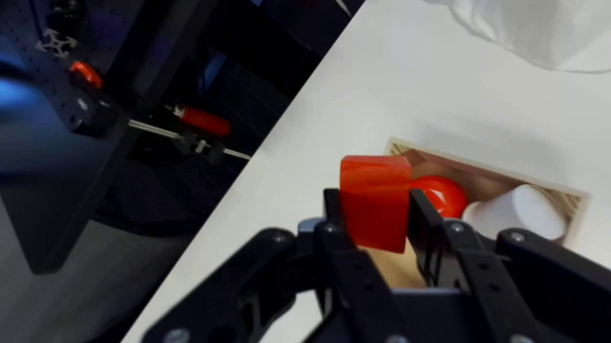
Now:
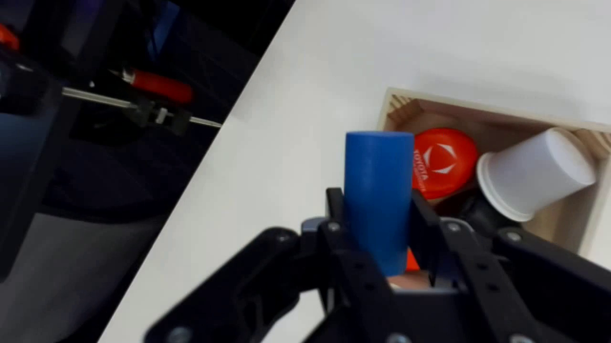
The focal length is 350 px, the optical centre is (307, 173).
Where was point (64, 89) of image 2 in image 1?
[130, 121]
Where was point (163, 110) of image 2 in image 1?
[202, 142]
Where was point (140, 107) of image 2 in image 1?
[185, 138]
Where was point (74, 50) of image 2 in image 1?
[141, 90]
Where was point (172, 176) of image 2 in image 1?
[206, 199]
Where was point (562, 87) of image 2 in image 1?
[550, 149]
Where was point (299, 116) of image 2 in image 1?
[318, 155]
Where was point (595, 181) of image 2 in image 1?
[564, 234]
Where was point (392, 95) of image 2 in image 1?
[393, 143]
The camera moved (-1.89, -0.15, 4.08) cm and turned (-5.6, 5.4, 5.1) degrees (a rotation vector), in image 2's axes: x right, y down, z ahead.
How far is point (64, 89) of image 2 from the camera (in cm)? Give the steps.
Match in image 1: (130, 121)
Lens distortion: small
Corrected for the turn = (130, 121) rotated by (5.6, -5.4, -5.1) degrees = (77, 100)
Parallax in x = 77 - 64 = 13 px
Pixels from centre = 77 - 307 = -230 px
Depth = (focal length · move right - pixels from centre · move ahead) / parallax = (350 · (-1.89) - (-230) · 4.08) / 13 = (-661.5 - (-938.4)) / 13 = 276.9 / 13 = 21.3 cm
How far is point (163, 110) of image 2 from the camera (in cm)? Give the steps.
Match in image 1: (202, 142)
Lens distortion: small
Corrected for the turn = (202, 142) rotated by (5.6, -5.4, -5.1) degrees = (159, 117)
Parallax in y = 117 - 110 = 7 px, too small to triangulate
Depth by eye ≈ 28.5 cm
